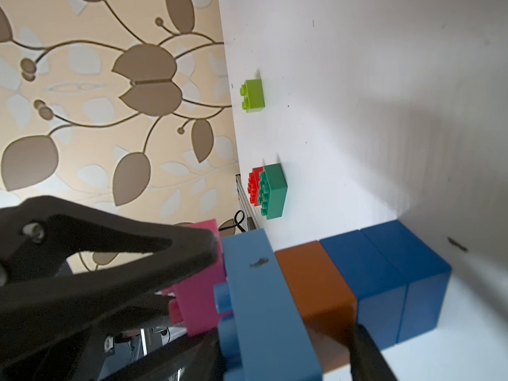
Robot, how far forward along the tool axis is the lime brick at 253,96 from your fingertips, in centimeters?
Close to 26.9 centimeters.
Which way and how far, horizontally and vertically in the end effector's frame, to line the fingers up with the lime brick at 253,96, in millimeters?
Shift 36 millimeters to the left and 33 millimeters up.
